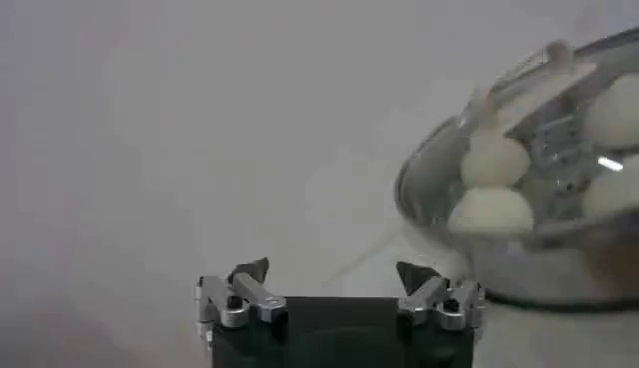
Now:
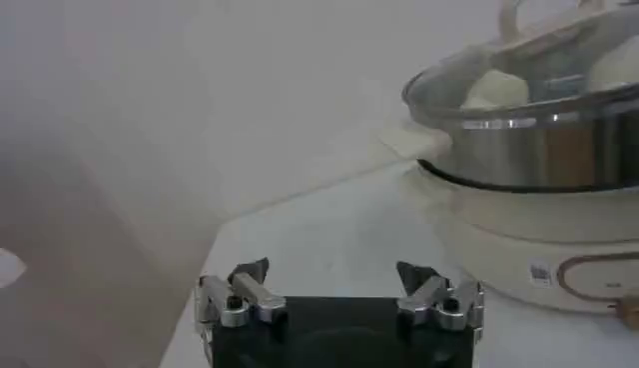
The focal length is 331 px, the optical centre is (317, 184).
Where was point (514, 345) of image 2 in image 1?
out of view
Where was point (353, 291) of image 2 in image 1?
out of view
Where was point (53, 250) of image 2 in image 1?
out of view
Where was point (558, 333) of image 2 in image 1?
out of view
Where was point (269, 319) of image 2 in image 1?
on the gripper
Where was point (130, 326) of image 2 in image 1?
out of view
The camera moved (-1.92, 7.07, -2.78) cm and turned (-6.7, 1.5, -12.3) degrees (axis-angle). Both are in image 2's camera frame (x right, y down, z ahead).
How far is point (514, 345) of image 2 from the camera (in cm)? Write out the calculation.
Match in image 1: out of view, so can't triangulate
Estimated depth ≈ 31.3 cm
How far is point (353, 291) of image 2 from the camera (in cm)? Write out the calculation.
Match in image 1: out of view, so can't triangulate
Estimated depth ≈ 45.6 cm
